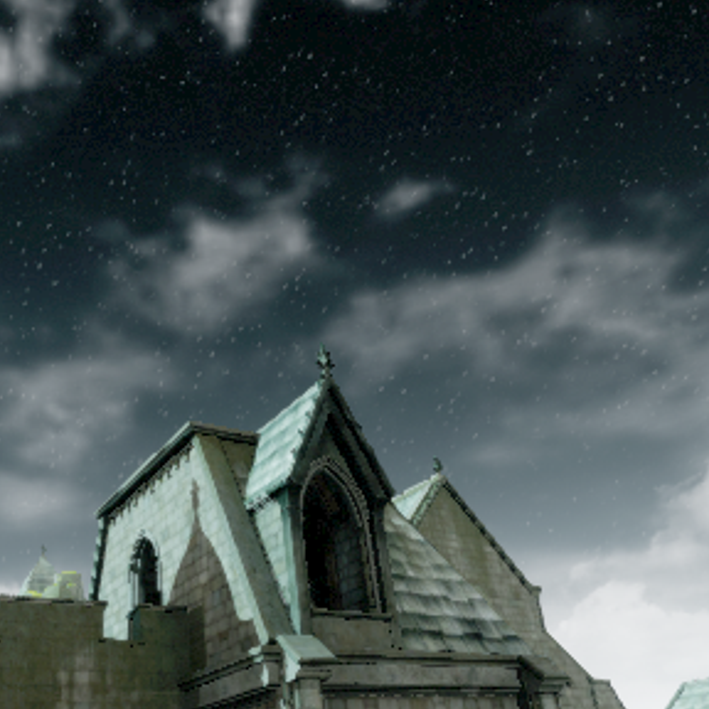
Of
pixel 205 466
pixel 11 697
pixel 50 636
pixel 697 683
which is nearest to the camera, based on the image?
pixel 11 697

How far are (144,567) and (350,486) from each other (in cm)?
703

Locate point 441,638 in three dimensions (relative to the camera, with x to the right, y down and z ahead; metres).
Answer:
(1.92, 6.56, 17.54)

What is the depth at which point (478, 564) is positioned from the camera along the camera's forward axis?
140 feet

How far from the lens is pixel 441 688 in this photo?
1667cm

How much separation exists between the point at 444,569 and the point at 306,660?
673cm

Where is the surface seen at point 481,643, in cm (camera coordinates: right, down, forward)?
(289, 687, 1815)

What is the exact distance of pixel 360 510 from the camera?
17968mm

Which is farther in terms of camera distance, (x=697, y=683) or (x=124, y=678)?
(x=697, y=683)

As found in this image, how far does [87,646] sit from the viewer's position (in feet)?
51.7

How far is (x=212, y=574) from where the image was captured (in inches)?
674

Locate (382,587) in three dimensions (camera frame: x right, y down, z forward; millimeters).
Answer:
(569, 5230, 17004)

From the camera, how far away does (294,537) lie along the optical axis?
52.9 feet

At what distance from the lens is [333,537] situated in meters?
18.8

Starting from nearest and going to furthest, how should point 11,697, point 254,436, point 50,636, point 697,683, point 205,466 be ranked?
1. point 11,697
2. point 50,636
3. point 205,466
4. point 254,436
5. point 697,683

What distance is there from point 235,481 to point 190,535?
1.77 m

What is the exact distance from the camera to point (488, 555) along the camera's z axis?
43.5 meters

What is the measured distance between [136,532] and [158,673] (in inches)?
212

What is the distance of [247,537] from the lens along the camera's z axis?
16831mm

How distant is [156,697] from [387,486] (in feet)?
23.1

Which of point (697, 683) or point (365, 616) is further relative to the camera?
point (697, 683)

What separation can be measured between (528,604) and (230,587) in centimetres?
3093
